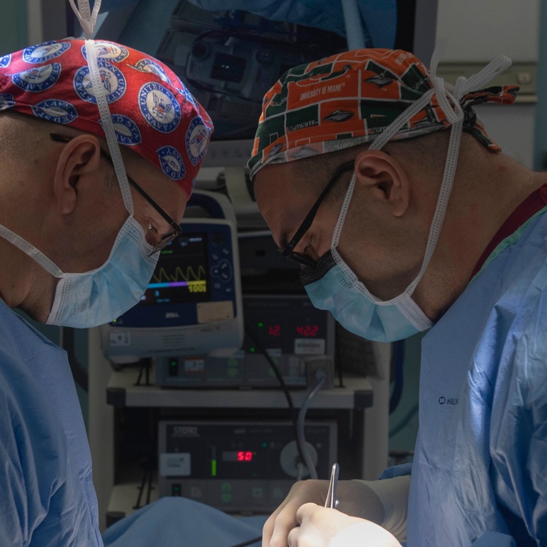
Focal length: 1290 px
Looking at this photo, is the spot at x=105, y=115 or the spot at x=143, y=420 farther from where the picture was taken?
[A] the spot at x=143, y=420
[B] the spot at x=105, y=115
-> A
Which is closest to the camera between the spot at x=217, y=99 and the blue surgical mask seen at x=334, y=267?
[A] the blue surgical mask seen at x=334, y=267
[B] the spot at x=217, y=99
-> A
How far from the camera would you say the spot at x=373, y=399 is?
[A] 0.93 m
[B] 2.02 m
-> B
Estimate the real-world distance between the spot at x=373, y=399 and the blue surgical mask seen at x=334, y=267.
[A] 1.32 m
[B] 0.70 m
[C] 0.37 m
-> B
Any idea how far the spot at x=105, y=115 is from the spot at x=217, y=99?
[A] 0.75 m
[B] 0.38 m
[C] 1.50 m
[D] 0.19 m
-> A
